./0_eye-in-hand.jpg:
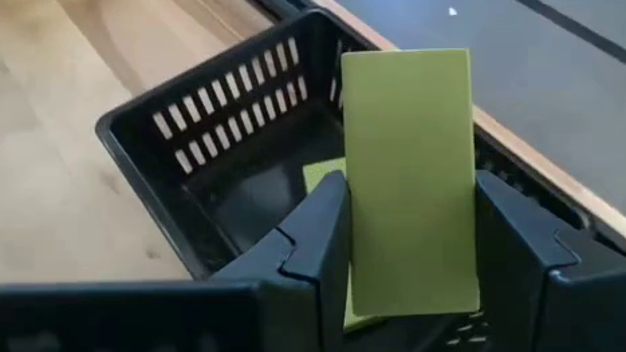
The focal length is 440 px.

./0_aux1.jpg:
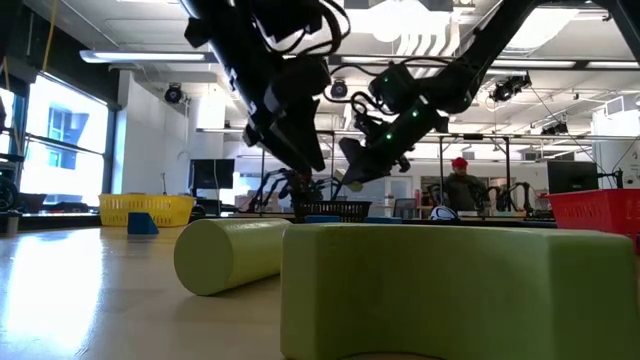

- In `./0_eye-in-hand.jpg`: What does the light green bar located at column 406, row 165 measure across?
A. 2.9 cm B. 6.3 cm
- A.
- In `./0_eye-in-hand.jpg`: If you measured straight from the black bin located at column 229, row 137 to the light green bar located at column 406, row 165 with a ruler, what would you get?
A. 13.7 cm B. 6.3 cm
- A.
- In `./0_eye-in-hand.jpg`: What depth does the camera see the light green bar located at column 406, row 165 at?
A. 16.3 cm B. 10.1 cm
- B.
